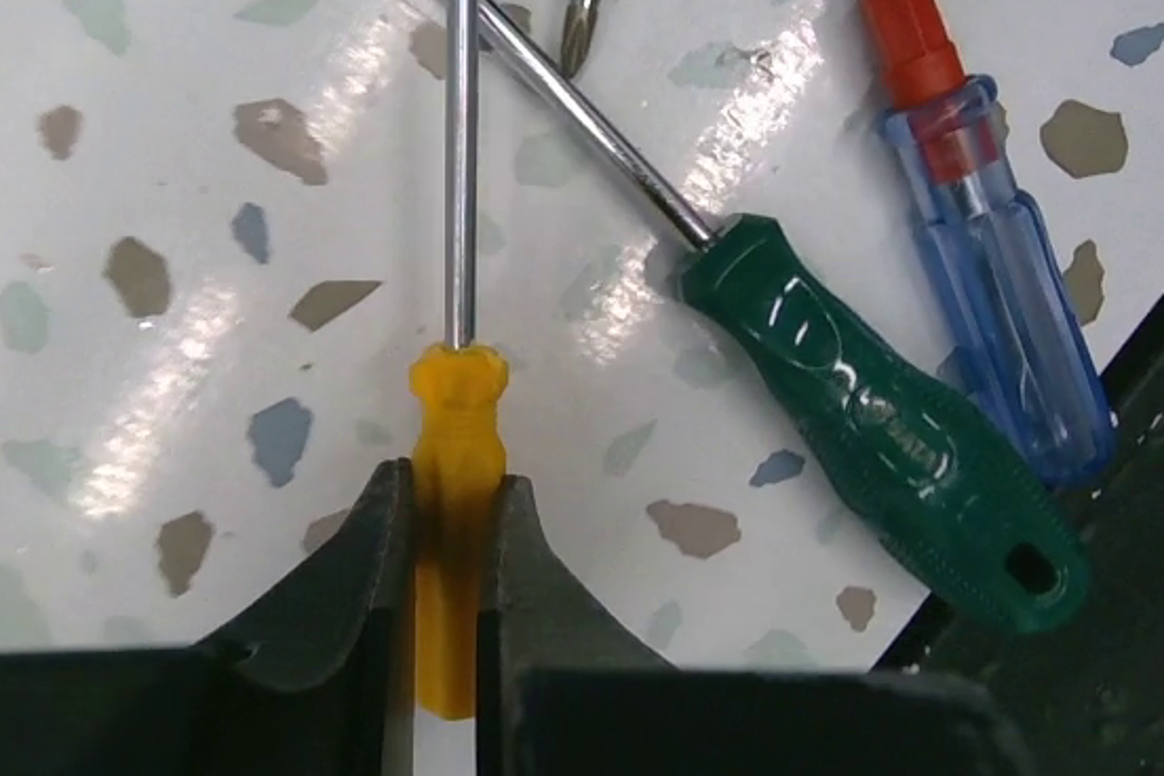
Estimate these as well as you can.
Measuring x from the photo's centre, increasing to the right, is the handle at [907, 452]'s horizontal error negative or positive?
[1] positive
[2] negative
[1]
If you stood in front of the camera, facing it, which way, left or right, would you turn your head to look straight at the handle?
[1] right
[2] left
[2]
